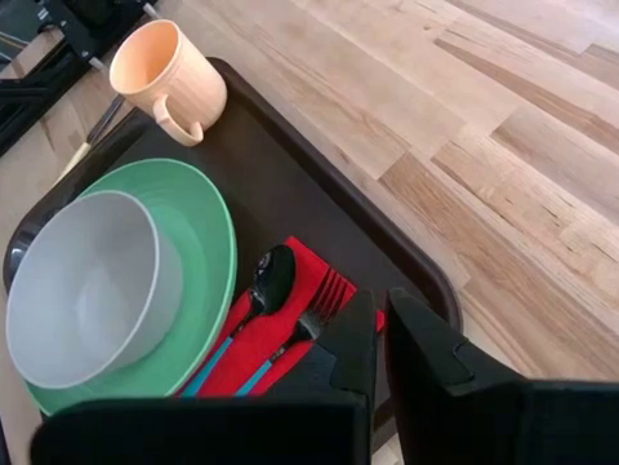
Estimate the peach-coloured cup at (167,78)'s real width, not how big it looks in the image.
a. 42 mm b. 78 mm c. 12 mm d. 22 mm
b
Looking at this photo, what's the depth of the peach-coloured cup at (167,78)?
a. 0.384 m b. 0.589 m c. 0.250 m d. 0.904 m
a
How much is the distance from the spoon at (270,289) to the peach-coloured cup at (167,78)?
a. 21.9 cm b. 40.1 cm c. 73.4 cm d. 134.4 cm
a
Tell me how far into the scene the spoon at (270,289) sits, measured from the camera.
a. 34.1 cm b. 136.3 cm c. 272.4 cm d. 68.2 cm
a
